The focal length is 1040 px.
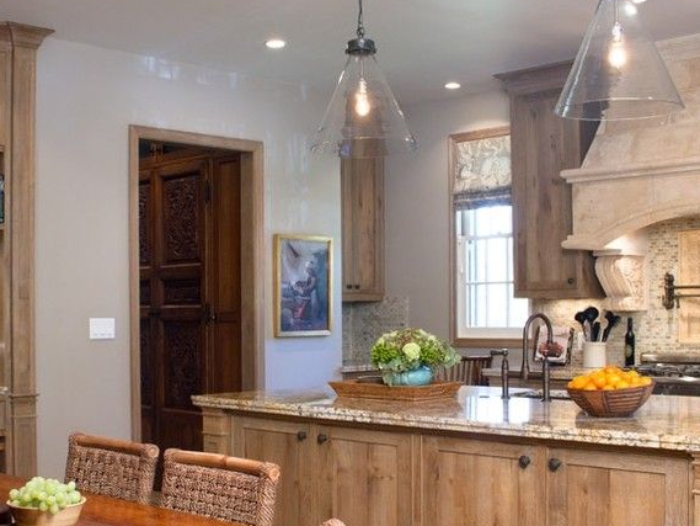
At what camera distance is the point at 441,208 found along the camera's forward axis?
735 centimetres

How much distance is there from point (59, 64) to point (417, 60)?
2.04 metres

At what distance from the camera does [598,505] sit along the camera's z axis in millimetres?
3236

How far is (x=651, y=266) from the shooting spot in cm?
633

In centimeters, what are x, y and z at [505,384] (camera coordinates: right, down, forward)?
(62, 48, 415)

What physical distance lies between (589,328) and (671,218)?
3.11 ft

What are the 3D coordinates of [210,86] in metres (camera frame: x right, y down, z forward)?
(-0.84, -1.06, 6.31)

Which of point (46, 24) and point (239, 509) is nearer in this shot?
point (239, 509)

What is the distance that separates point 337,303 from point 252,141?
4.14 feet

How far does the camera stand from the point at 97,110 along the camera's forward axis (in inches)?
227

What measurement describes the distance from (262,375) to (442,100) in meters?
2.33

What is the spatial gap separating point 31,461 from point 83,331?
2.54 feet

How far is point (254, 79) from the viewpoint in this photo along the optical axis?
6.56 m

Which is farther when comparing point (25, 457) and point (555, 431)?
point (25, 457)

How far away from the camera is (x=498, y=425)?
3.39 metres

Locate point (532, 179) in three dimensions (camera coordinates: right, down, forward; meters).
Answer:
(1.12, -0.51, 6.52)

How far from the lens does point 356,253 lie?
7445 millimetres

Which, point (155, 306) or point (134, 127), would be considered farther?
point (155, 306)

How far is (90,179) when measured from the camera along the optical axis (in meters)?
5.72

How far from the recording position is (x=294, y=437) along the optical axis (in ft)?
13.5

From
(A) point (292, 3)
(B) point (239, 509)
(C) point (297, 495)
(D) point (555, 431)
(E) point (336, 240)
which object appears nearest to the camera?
(B) point (239, 509)

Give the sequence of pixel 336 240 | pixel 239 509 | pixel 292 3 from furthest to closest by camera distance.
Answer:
pixel 336 240
pixel 292 3
pixel 239 509

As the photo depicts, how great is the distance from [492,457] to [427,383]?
645 millimetres
